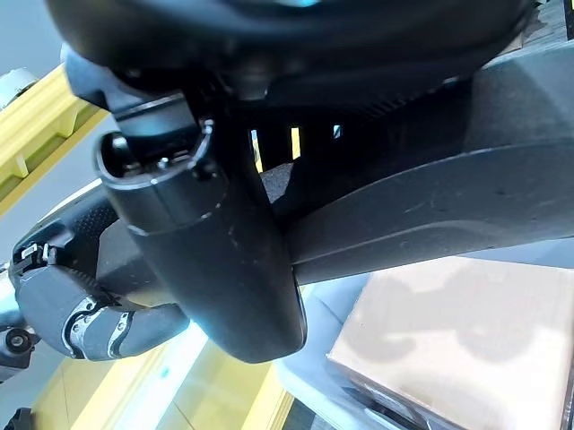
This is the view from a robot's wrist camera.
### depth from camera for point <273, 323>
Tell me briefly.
Close to 7.4 cm.

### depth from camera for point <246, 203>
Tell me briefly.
Close to 6.2 cm.

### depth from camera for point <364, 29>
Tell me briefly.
Close to 4.4 cm.

